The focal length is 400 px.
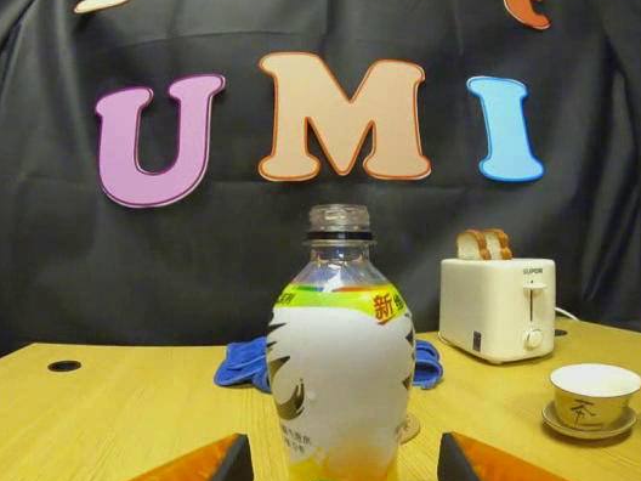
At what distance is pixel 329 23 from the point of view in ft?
2.693

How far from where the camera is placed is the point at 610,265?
850 mm

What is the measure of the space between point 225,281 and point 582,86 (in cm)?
114.7

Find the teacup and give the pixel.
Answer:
(595, 394)

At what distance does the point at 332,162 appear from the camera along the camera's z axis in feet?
2.657

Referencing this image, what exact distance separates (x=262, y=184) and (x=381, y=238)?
0.285 meters

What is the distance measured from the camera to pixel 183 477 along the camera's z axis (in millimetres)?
97

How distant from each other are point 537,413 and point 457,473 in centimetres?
29.6

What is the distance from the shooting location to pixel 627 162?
2.817 feet

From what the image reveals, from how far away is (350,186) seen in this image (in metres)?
0.819

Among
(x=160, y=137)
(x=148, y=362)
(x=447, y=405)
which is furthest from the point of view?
(x=160, y=137)

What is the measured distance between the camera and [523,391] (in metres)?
0.396

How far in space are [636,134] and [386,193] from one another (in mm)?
884

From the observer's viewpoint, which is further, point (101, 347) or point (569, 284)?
point (569, 284)

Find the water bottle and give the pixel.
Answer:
[339,395]

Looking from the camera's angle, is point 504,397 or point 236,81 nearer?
point 504,397

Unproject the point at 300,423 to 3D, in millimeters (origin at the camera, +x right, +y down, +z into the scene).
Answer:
(-9, 81, 137)

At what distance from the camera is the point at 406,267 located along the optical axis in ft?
2.733

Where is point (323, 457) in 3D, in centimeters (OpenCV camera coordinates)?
(0.0, 9.8, 13.4)
